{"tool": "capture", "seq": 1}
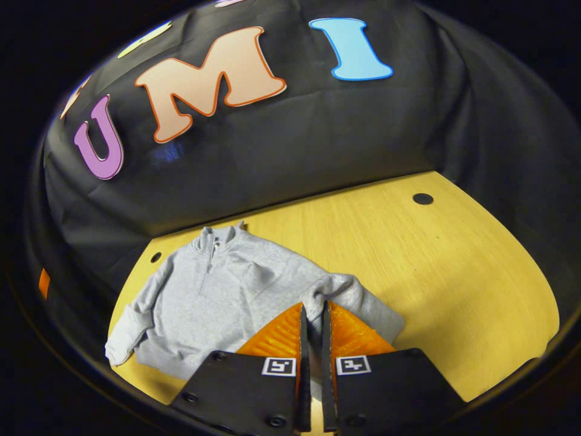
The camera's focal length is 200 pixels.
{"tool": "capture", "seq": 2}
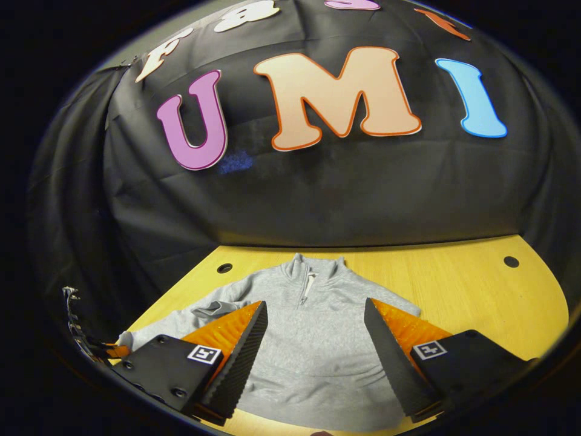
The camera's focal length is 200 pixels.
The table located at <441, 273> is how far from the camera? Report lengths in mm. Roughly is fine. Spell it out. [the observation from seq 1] two hundred forty-eight millimetres
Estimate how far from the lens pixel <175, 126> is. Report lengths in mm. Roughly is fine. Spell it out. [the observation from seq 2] four hundred sixty-five millimetres
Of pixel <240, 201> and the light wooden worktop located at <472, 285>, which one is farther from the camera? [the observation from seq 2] pixel <240, 201>
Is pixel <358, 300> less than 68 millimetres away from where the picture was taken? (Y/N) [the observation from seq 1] N
